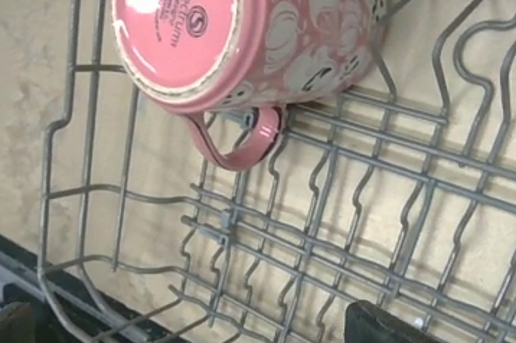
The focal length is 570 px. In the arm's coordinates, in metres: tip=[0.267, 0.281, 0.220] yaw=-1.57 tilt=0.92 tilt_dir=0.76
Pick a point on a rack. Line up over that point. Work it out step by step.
Rack: pixel (472, 263)
Where the gripper would land: (457, 202)
Gap right in the image ~ 0.011 m
Gap up in the image ~ -0.032 m
Image right, in the arm's axes = (cos(yaw), sin(yaw)) = (cos(-1.57), sin(-1.57)) = (0.001, -1.000)
Image up, in the arm's axes = (-sin(yaw), cos(yaw)) = (1.000, 0.001)
Move = gap right * image right + gap up * image up = 0.011 * (0.001, -1.000) + (-0.032) * (1.000, 0.001) = (-0.032, -0.011) m
Goal = tip + move = (0.267, 0.281) + (-0.032, -0.011) = (0.235, 0.270) m
Length of the move = sqrt((-0.032)**2 + (-0.011)**2) = 0.034 m
Lined up to begin with (within 0.02 m)? 0.034 >= 0.02, so no
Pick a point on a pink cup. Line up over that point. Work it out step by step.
Pink cup: pixel (241, 9)
Where the gripper would land: (457, 202)
Gap right in the image ~ -0.046 m
Gap up in the image ~ 0.086 m
Image right, in the arm's axes = (cos(yaw), sin(yaw)) = (cos(-1.57), sin(-1.57)) = (0.001, -1.000)
Image up, in the arm's axes = (-sin(yaw), cos(yaw)) = (1.000, 0.001)
Move = gap right * image right + gap up * image up = -0.046 * (0.001, -1.000) + 0.086 * (1.000, 0.001) = (0.086, 0.046) m
Goal = tip + move = (0.267, 0.281) + (0.086, 0.046) = (0.353, 0.327) m
Length of the move = sqrt(0.086**2 + 0.046**2) = 0.098 m
Lined up to begin with (within 0.02 m)? 0.098 >= 0.02, so no
